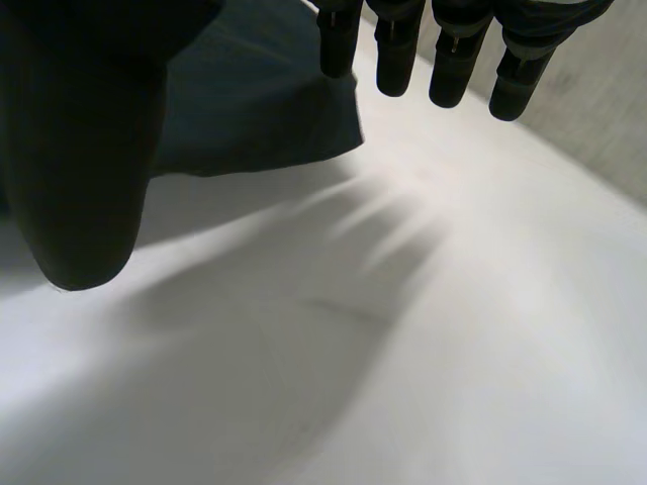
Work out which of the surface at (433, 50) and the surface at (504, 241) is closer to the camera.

surface at (504, 241)

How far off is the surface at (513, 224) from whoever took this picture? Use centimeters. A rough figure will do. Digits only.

30

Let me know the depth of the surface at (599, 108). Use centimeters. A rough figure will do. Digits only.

50

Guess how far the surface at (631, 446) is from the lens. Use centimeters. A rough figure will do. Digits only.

19

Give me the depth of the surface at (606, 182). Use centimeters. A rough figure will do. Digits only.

53

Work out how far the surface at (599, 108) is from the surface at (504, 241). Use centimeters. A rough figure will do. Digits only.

36

